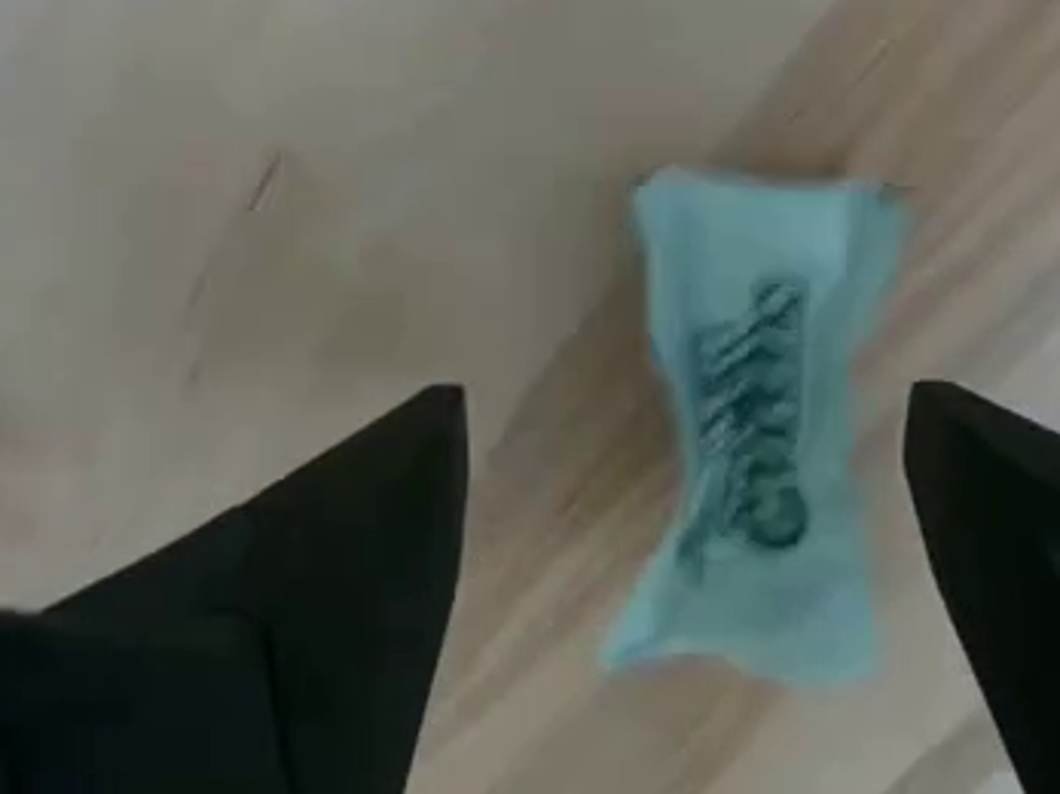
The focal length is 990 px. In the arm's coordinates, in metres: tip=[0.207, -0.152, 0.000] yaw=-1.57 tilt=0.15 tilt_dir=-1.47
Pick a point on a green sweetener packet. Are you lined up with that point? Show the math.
Green sweetener packet: at (756, 432)
Going straight down, the gripper lands at: (671, 371)
Error right in the image ≈ 0.011 m
Error up in the image ≈ -0.008 m
Image right, in the arm's axes = (cos(yaw), sin(yaw)) = (cos(-1.57), sin(-1.57)) = (0.001, -1.000)
Image up, in the arm's axes = (-sin(yaw), cos(yaw)) = (1.000, 0.001)
Move = error right × image right + error up × image up = 0.011 × (0.001, -1.000) + (-0.008) × (1.000, 0.001) = (-0.008, -0.011) m
Goal = tip + move = (0.207, -0.152) + (-0.008, -0.011) = (0.199, -0.163) m
Distance to move = √((-0.008)² + (-0.011)²) = 0.014 m
Lined up (within 0.02 m)? 0.014 < 0.02, so yes
